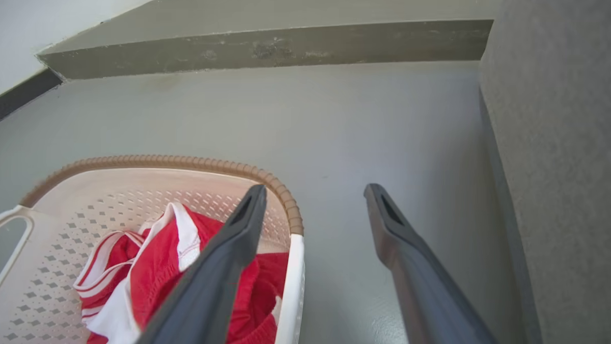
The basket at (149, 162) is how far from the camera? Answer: From the viewpoint of this photo, the basket at (149, 162) is 9.5 inches away.
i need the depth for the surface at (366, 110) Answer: The surface at (366, 110) sits 15.5 inches from the camera.
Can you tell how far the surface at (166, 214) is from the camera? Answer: The surface at (166, 214) sits 9.7 inches from the camera.
